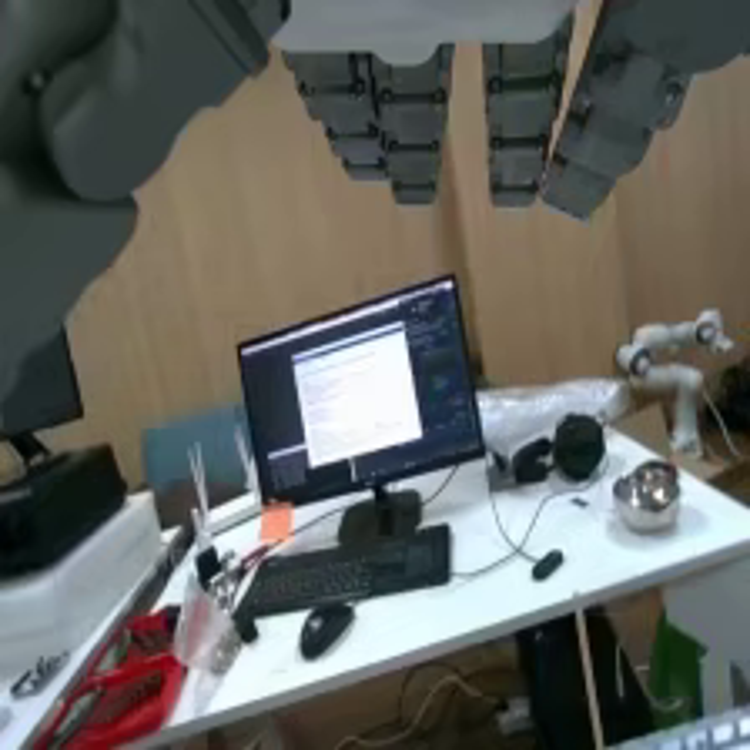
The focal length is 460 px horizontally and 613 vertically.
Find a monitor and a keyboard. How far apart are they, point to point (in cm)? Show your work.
Monitor: at (373, 393), depth ≈ 108.9 cm
Keyboard: at (423, 557), depth ≈ 91.5 cm
Difference across the image ≈ 26.2 cm
Depth difference = 108.9 − 91.5 = 17.4 cm
Straight-line distance = √(difference across the image² + depth difference²) = √(26.2² + 17.4²) = 31.5 cm
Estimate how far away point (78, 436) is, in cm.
292.7
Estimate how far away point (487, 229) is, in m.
2.524
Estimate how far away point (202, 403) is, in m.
2.881
